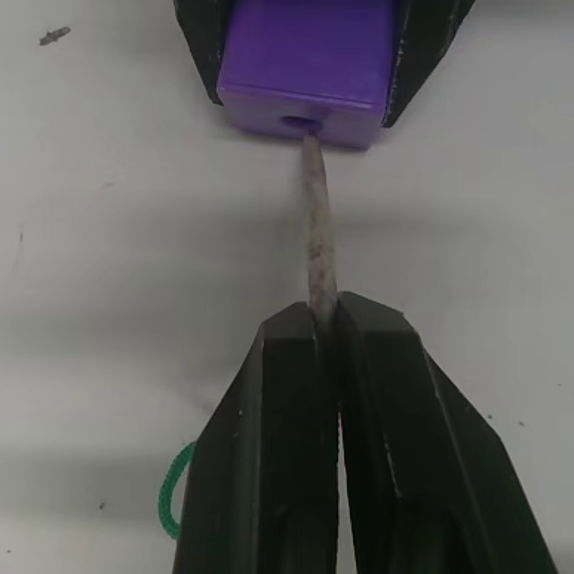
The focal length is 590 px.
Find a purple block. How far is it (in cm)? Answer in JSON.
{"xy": [310, 34], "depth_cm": 10.3}
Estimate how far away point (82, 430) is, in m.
0.121
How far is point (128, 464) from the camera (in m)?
0.119
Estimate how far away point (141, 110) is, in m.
0.127
